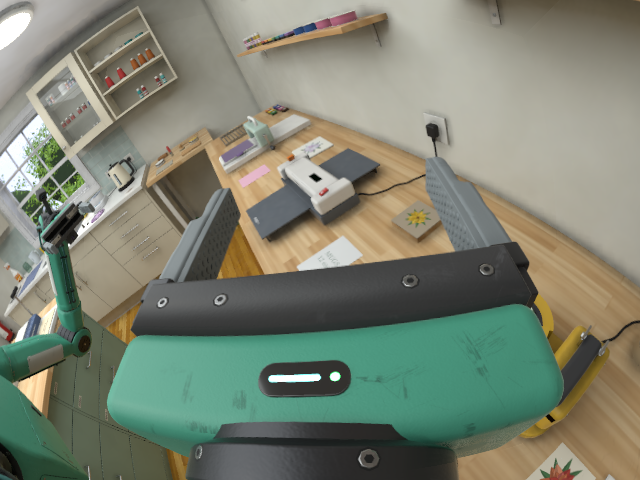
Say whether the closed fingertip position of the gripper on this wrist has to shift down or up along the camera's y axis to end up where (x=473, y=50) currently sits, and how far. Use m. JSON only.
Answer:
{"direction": "up", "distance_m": 0.367}

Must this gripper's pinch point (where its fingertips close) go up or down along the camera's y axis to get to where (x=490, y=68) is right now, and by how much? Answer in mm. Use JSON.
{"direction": "up", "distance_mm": 324}

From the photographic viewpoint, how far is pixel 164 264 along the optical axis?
7.859ft

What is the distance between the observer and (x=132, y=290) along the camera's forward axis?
2355 mm

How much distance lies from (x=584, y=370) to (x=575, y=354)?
0.026 metres

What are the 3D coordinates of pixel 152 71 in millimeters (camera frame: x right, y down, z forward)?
(-1436, -1445, 2017)

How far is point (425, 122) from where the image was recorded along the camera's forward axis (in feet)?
2.575

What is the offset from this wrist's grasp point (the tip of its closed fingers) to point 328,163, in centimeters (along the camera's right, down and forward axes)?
(2.6, -24.0, 87.3)

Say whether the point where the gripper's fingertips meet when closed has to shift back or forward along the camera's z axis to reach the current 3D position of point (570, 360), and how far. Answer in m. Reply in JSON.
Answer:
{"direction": "forward", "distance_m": 0.102}

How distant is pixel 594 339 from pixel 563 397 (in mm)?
103

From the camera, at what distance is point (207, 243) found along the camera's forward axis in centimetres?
12.9

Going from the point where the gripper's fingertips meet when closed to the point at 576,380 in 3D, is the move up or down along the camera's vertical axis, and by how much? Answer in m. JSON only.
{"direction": "down", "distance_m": 0.199}

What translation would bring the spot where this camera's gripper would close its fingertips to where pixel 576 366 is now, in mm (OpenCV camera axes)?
(313, 186, 90)

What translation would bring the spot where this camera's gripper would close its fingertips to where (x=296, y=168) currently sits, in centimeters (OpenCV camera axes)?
(-8.3, -21.1, 82.7)

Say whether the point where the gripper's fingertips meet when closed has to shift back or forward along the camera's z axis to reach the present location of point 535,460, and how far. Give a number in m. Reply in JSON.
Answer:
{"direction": "forward", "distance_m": 0.127}

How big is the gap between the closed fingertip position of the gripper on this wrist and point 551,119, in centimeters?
54.6

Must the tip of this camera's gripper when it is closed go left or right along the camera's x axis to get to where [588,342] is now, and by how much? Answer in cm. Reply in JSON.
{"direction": "right", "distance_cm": 34.9}

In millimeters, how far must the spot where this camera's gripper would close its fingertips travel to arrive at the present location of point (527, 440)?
498

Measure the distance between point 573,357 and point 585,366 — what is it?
22 mm

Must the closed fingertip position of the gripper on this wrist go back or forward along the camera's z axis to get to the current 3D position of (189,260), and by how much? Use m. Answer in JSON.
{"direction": "back", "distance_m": 0.045}
